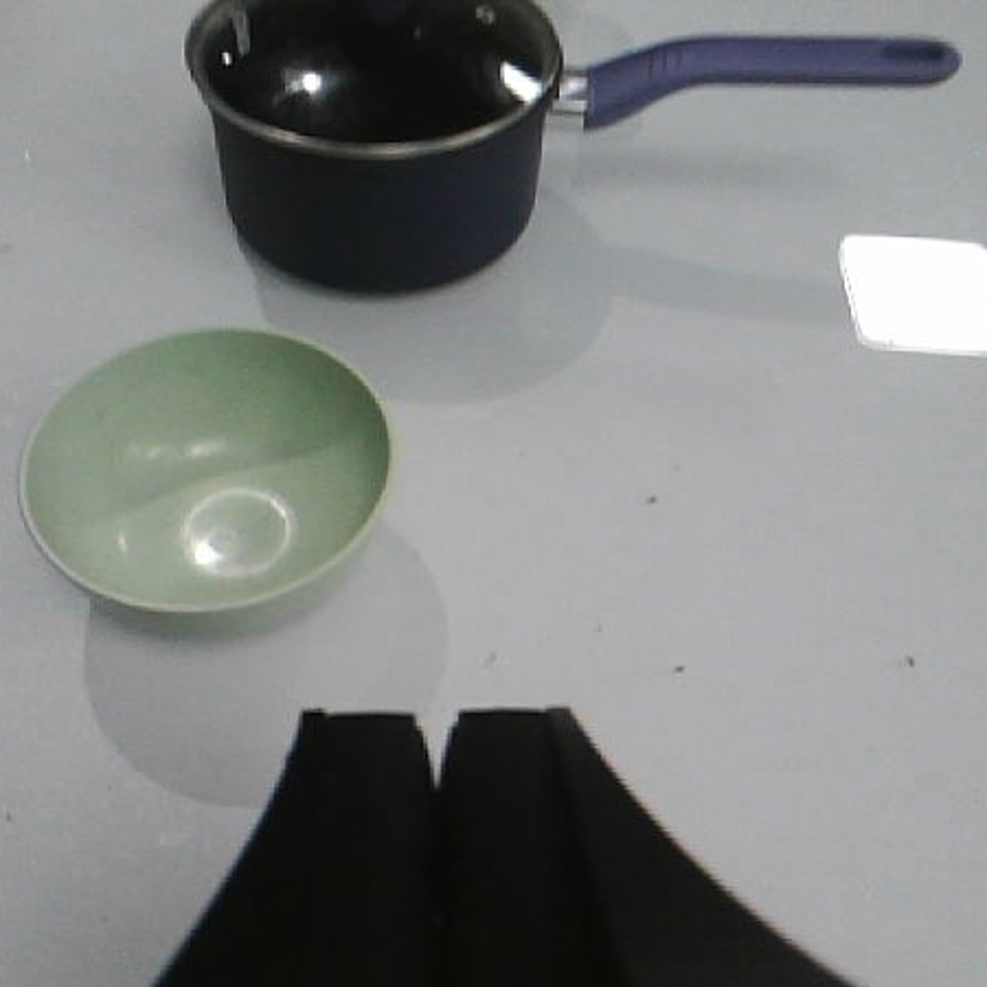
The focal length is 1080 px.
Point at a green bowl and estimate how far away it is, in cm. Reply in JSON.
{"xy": [207, 477], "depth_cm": 46.6}
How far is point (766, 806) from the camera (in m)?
0.379
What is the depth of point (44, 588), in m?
0.429
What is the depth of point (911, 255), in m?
0.560
